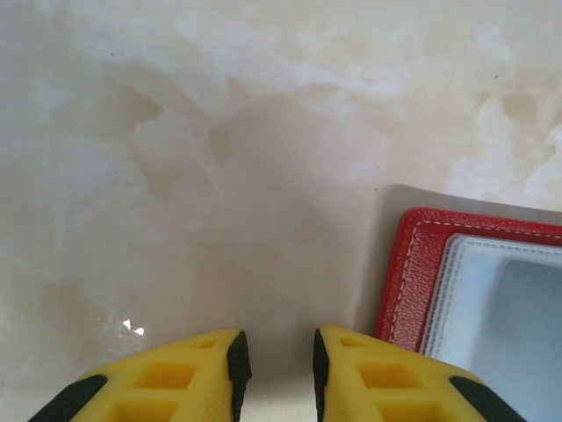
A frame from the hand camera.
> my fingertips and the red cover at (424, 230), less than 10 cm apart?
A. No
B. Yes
B
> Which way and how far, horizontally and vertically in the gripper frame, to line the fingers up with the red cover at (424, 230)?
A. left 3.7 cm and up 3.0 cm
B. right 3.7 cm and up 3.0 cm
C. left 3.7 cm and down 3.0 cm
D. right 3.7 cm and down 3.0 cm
B
